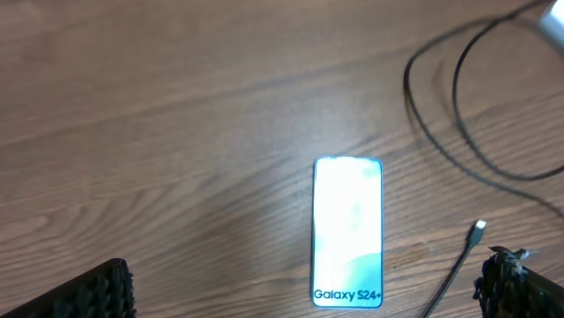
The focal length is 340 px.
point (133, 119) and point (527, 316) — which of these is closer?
point (527, 316)

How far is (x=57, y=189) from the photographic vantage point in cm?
37.8

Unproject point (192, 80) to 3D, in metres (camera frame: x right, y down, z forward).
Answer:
(-0.104, -0.091, 0.399)

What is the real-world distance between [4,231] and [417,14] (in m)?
0.53

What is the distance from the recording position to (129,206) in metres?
0.38

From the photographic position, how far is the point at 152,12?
0.41 meters

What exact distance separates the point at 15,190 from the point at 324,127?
0.34 meters

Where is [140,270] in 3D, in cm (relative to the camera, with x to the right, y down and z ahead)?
(-14.9, 11.7, 36.6)

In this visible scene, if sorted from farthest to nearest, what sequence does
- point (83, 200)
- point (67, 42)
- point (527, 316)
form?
point (67, 42) > point (83, 200) > point (527, 316)

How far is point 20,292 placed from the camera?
1.183ft

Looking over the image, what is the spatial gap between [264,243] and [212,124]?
0.475ft

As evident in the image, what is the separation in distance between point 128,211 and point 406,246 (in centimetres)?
30.6

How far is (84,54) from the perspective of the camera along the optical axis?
0.40 m

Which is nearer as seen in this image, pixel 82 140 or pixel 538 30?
pixel 82 140

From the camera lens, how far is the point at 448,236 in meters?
0.38

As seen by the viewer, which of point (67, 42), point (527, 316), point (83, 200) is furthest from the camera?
point (67, 42)

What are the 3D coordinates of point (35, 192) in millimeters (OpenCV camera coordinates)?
(-265, 36, 377)

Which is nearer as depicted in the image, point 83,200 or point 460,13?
point 83,200

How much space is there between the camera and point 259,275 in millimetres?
367

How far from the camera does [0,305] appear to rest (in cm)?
35.8

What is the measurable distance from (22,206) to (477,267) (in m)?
0.50

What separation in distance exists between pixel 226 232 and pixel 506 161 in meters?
0.33

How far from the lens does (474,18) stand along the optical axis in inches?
16.40
